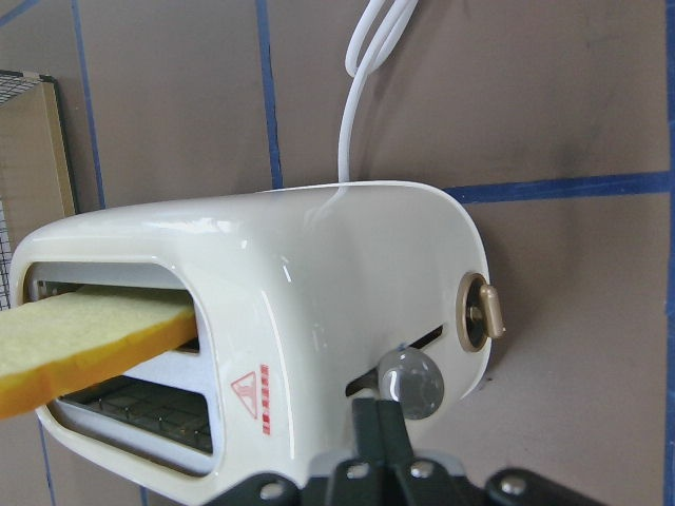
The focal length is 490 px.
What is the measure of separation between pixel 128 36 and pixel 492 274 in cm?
37.6

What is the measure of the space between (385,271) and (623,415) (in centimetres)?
16.1

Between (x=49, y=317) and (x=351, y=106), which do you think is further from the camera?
(x=351, y=106)

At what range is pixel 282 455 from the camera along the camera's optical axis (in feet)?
0.534

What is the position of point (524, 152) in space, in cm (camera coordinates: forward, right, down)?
(25.8, 9.7, -5.3)

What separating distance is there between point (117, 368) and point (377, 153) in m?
0.197

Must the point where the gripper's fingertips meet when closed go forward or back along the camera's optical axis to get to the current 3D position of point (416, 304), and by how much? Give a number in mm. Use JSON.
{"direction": "forward", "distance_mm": 38}

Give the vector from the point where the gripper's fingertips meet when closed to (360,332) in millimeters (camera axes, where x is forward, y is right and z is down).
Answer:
(8, -5, -30)

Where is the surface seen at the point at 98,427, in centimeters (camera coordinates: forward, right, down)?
(24.5, -12.1, 8.7)

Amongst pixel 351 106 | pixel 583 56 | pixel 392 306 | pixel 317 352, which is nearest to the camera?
pixel 317 352

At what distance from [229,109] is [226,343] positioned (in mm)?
254

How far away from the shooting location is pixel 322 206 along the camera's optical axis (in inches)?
7.59

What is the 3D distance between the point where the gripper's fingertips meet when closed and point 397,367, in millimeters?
21

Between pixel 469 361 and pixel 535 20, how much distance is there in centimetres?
17.4

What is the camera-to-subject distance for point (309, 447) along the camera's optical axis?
15.9 cm

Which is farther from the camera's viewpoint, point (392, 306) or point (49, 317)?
point (49, 317)

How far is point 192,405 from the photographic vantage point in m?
0.239

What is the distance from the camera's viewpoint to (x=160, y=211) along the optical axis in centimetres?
19.3

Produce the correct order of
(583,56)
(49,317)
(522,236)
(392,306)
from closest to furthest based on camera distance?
(392,306) → (49,317) → (583,56) → (522,236)

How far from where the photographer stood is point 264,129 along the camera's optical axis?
36.0cm

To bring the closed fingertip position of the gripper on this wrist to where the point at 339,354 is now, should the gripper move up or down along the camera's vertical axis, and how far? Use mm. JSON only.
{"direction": "up", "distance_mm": 24}

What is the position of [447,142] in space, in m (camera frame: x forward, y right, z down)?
(0.281, 0.062, -0.063)

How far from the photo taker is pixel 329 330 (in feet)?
0.528

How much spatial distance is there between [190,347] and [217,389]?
0.029 metres

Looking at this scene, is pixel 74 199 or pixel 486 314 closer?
pixel 486 314

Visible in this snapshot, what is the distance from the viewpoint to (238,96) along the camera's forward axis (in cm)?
36.9

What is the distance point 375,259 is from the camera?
0.615 ft
